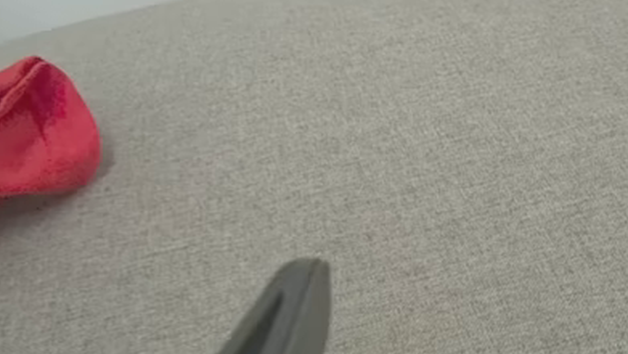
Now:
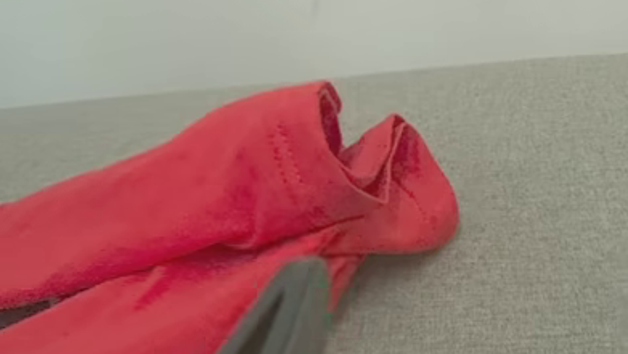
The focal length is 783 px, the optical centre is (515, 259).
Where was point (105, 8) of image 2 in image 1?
out of view
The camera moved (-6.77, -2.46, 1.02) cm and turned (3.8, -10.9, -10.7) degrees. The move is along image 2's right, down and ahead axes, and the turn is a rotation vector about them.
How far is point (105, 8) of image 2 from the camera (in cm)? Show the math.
Same point in image 1: out of view, so can't triangulate
Depth by eye ≈ 57.8 cm
